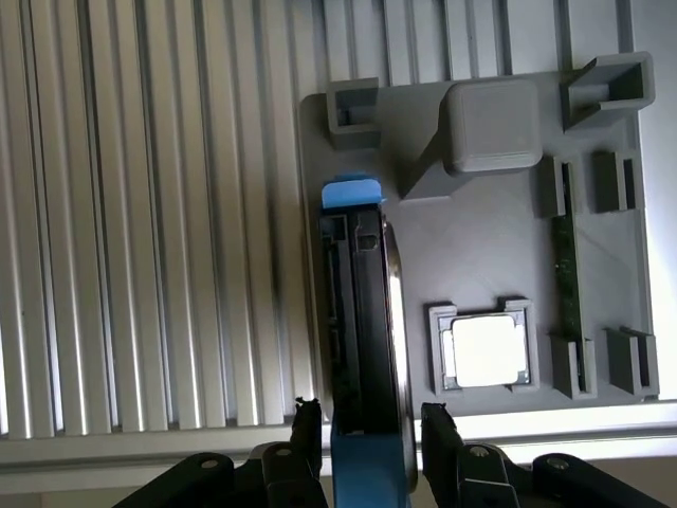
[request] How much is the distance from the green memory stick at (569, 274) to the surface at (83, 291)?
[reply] Roughly 31.7 cm
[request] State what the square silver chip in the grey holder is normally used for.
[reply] Processing data in a computer
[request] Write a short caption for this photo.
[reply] Robot gripper over computer parts in a grey fixture
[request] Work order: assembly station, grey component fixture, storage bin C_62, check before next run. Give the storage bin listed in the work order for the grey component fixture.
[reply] The storage bin listed is C_62.
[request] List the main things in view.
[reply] Gripper fingers, black-and-blue component, grey fixture, processor chip, green circuit board, ribbed metal surface
